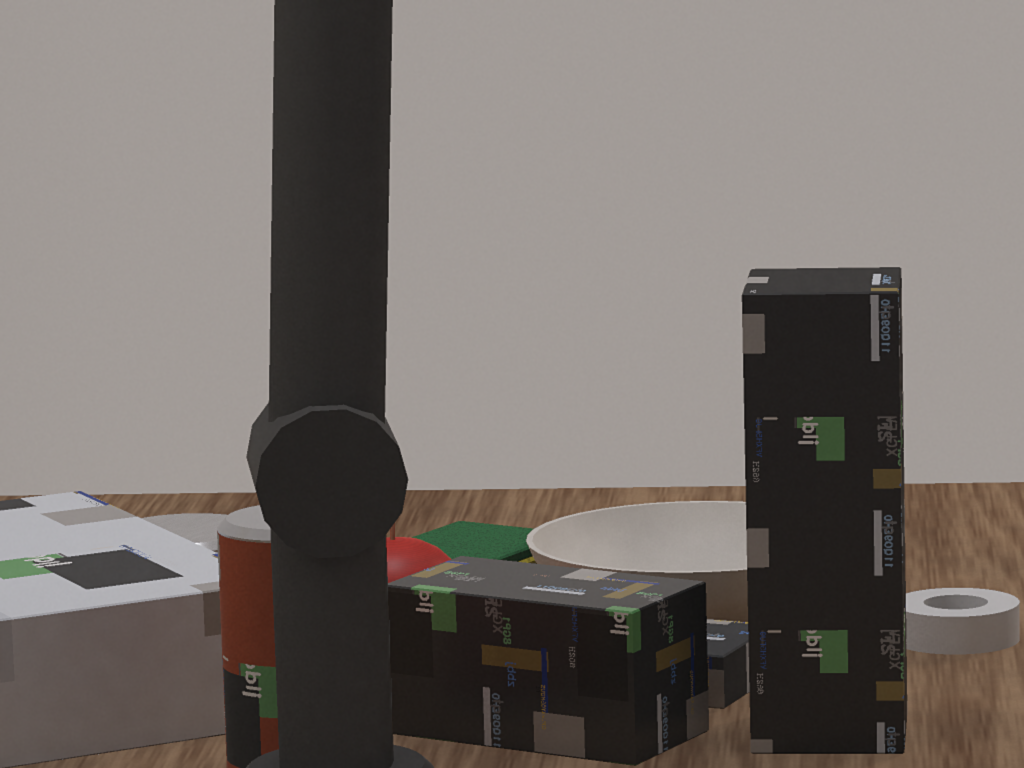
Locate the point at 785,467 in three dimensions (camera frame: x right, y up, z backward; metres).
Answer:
(0.121, -0.037, -1.965)

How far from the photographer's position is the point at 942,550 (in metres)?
2.394

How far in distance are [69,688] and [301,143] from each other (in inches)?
13.42

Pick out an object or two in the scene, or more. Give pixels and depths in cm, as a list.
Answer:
- box (825, 510): 196.7 cm

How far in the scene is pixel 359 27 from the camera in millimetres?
1786

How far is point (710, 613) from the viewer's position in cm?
218.3

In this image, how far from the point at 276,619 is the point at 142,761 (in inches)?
7.65

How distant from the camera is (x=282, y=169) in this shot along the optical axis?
5.915 ft

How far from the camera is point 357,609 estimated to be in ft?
5.997

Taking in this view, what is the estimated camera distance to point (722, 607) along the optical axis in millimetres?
2180

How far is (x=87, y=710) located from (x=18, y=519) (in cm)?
21.2

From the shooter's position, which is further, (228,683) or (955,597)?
(955,597)

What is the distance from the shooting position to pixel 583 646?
77.93 inches

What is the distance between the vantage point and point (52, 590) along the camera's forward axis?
204.6cm

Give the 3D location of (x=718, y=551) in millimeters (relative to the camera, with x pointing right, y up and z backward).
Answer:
(108, -88, -2315)

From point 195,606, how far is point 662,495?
22.66 inches

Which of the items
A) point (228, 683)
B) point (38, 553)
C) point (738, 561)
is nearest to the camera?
point (228, 683)

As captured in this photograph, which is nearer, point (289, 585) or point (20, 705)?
point (289, 585)
